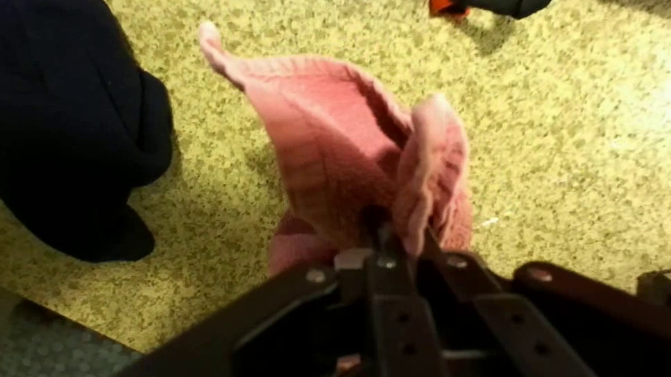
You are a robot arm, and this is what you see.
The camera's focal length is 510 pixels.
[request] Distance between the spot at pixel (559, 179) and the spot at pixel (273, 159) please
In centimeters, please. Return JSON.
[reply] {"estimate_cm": 24.7}
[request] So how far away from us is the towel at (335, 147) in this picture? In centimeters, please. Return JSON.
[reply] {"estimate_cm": 15.8}
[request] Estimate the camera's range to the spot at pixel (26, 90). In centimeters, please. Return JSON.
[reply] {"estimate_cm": 32.7}
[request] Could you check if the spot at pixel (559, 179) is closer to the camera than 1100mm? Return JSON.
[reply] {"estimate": true}
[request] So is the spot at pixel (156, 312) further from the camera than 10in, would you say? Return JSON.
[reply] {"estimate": true}
